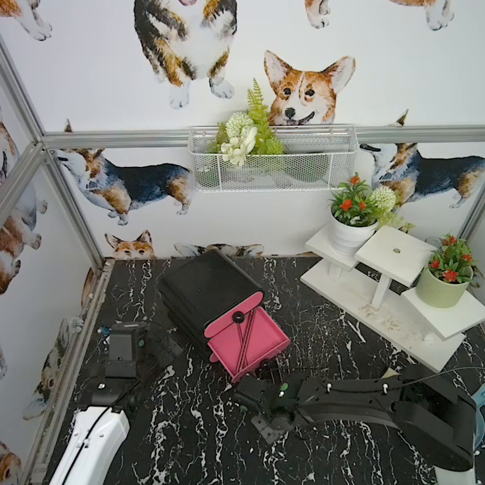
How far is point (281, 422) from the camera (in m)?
0.646
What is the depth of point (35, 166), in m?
0.906
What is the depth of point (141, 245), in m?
1.231
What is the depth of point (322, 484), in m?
0.809
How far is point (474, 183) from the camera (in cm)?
108.4
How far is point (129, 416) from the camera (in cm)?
56.0
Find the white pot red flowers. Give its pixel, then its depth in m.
(356, 210), 0.921 m
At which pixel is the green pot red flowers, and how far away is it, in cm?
(444, 281), 83.4 cm
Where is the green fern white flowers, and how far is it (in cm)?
(240, 136), 81.0 cm
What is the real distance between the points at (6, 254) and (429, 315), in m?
0.964
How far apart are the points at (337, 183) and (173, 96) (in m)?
0.438
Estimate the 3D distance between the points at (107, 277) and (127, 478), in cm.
63.4
